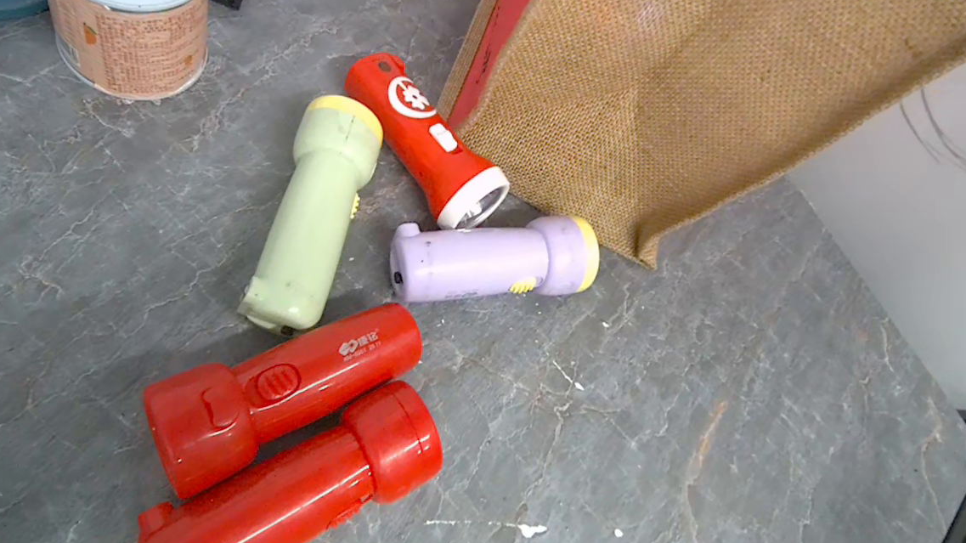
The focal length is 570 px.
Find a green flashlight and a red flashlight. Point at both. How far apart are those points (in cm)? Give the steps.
Green flashlight: pixel (337, 138), depth ≈ 30.0 cm
Red flashlight: pixel (461, 180), depth ≈ 32.4 cm
Difference in the image plane ≈ 6.8 cm
Depth difference = 32.4 − 30.0 = 2.4 cm
Total distance = √(difference in the image plane² + depth difference²) = √(6.8² + 2.4²) = 7.2 cm
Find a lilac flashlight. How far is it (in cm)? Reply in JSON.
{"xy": [541, 258], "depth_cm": 33.1}
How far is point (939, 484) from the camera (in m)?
0.443
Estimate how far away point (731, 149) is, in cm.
32.9
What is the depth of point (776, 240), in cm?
48.9
